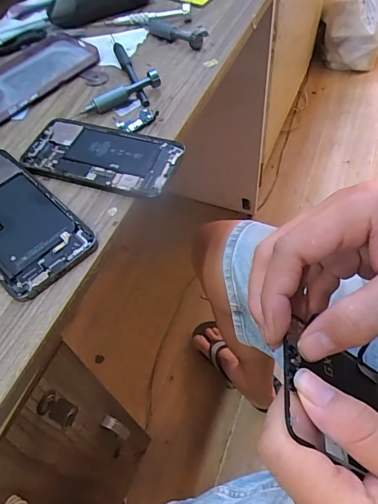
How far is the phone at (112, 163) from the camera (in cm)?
36.9
